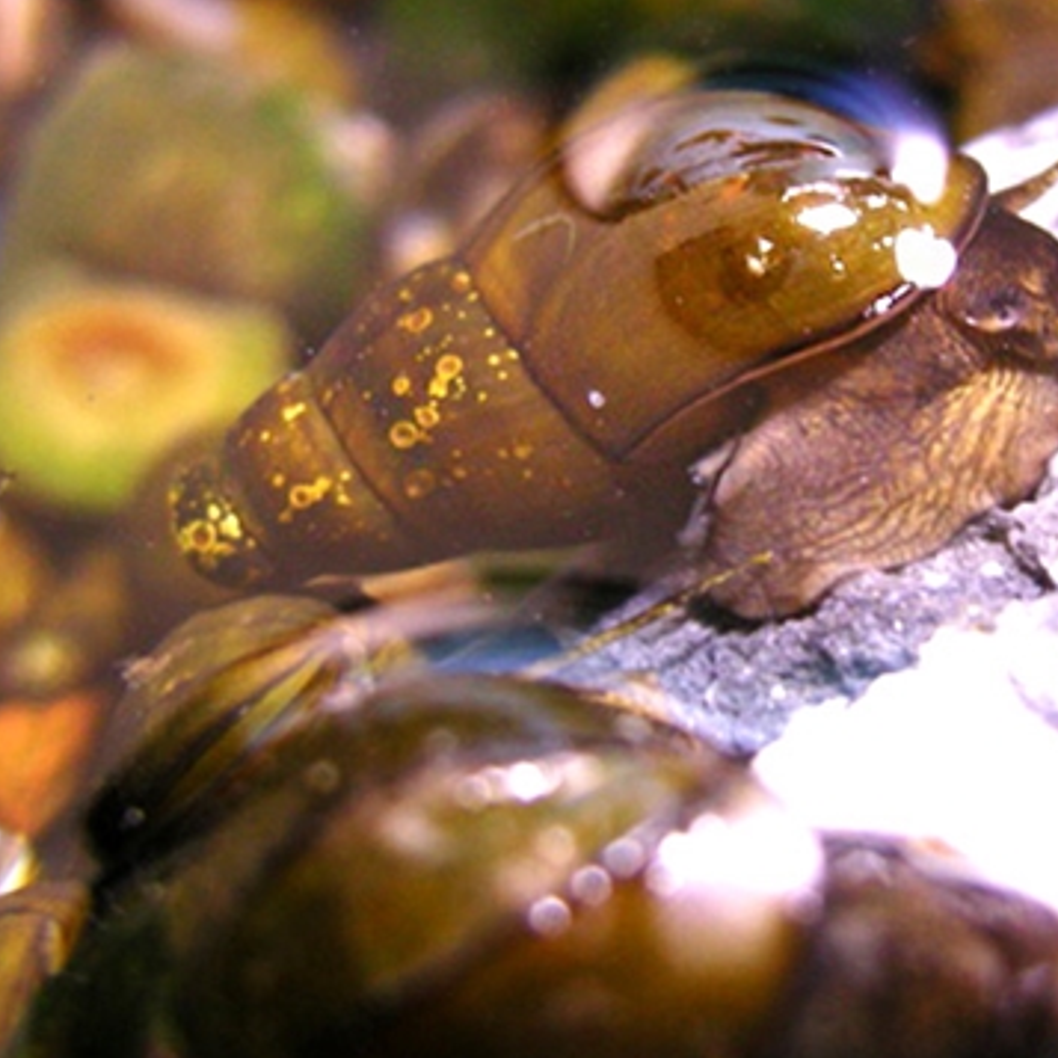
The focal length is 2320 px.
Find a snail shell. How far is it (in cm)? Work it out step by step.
Position in the image: (582, 342)
Edge pixels: (191, 555), (943, 152)
Apparent size = √((943 − 191)² + (555 − 152)²) = 853 px
True size ≈ 2.3 cm
Depth = focal length × true size / apparent size = 2320 × 2.3 / 853 = 6.3 cm
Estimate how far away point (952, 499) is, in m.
0.058
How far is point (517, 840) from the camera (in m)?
0.044
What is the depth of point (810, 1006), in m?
0.046
